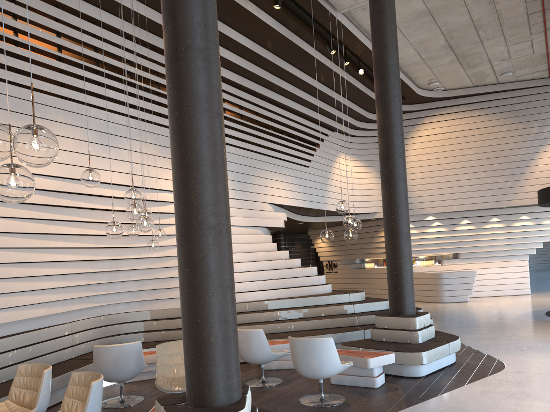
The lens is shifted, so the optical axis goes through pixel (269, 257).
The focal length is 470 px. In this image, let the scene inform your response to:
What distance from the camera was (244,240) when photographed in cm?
929

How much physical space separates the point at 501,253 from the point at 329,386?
36.8 ft

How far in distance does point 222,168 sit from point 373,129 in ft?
40.4

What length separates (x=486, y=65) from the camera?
1185 centimetres

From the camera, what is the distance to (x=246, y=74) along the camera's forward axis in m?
9.57

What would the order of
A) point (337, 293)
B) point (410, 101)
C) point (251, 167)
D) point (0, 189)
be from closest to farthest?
point (0, 189)
point (337, 293)
point (251, 167)
point (410, 101)

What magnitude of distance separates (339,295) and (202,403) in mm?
5999

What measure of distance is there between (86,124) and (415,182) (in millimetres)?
10461

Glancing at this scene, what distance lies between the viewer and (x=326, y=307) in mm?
8500

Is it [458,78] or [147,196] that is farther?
[458,78]

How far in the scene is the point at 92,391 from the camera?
3.75m

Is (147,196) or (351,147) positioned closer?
(147,196)

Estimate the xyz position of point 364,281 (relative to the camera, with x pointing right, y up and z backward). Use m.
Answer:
(3.40, -0.87, -16.95)

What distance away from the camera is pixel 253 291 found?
8863 mm

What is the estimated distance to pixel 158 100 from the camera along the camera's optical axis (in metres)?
7.71

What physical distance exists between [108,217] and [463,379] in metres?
5.36

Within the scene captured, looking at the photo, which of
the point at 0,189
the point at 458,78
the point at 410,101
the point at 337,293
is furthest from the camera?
the point at 410,101

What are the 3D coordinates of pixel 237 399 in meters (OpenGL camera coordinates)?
(-0.21, -0.95, -3.14)

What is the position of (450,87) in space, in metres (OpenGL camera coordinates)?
(5.09, 4.78, -13.30)

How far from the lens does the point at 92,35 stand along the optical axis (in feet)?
22.5

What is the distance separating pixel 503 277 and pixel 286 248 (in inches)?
332

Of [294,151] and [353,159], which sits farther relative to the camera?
[353,159]

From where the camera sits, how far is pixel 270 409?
5207mm
